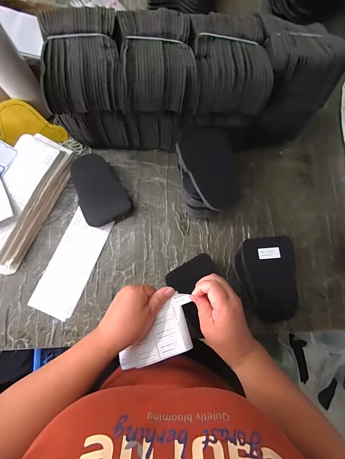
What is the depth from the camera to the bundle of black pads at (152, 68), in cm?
37.3
